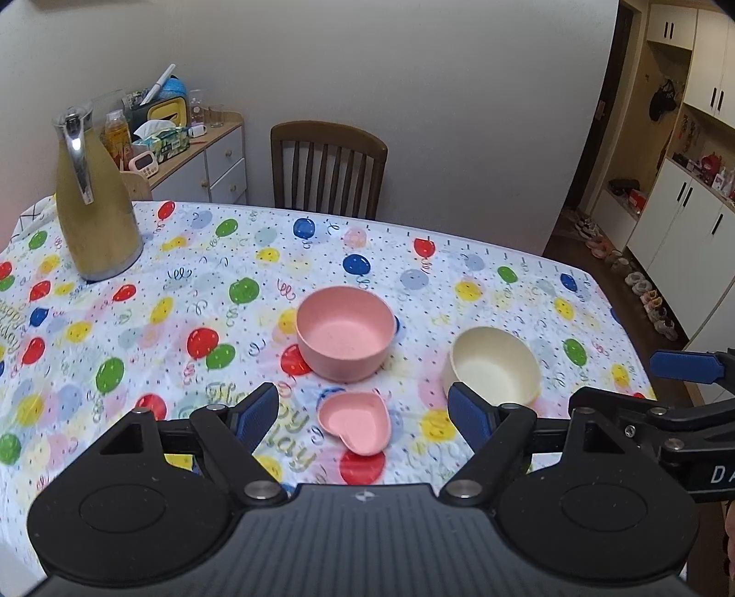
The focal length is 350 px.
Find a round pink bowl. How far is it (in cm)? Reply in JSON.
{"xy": [345, 331], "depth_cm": 42.4}
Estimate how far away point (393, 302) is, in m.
0.486
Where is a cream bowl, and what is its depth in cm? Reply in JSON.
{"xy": [494, 371], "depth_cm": 41.0}
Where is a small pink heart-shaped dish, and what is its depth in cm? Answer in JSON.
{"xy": [354, 422], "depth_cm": 34.5}
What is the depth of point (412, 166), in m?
1.177
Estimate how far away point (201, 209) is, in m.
0.595
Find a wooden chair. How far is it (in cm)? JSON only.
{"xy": [327, 167], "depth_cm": 118.6}
